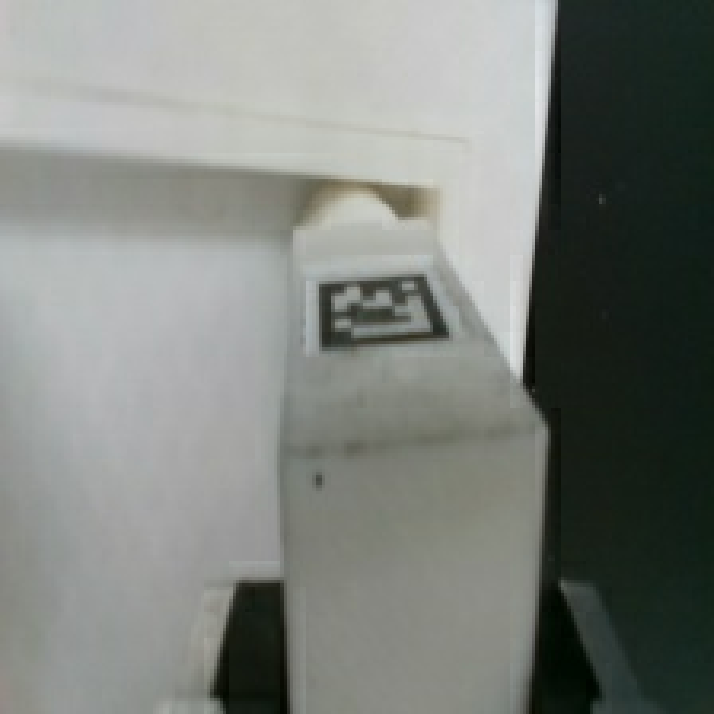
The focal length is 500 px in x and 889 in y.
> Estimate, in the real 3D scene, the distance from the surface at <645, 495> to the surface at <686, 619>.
Just about 4.3 centimeters.
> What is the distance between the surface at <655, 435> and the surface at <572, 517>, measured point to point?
roughly 3.5 centimeters
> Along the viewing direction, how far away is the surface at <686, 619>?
I'd say 20.7 centimeters.
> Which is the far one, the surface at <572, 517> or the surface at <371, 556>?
The surface at <572, 517> is further.
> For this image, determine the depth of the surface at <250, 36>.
11.1 centimeters, roughly.
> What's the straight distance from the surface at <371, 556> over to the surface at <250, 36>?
It's about 7.7 centimeters.
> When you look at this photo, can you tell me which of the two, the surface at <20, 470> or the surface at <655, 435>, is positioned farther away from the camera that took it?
The surface at <655, 435> is further away.
